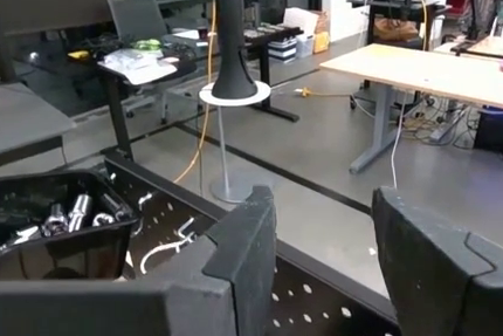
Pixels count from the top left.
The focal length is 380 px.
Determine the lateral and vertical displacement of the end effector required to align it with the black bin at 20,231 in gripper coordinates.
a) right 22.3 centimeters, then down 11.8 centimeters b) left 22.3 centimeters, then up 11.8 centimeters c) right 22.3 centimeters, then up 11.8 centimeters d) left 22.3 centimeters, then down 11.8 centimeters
d

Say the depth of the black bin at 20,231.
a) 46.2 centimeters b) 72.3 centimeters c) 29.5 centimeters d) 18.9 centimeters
c

